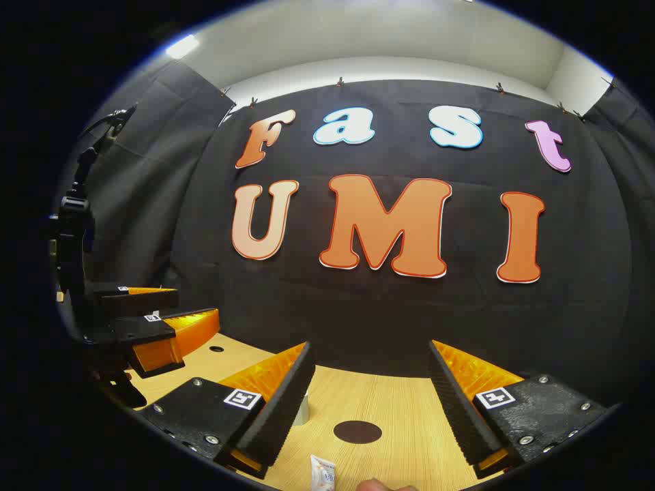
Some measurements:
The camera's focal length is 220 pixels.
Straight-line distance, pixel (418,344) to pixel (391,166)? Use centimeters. 57.1 cm
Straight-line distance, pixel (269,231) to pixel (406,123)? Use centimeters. 60.1 cm
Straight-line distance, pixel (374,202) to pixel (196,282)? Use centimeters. 77.5 cm
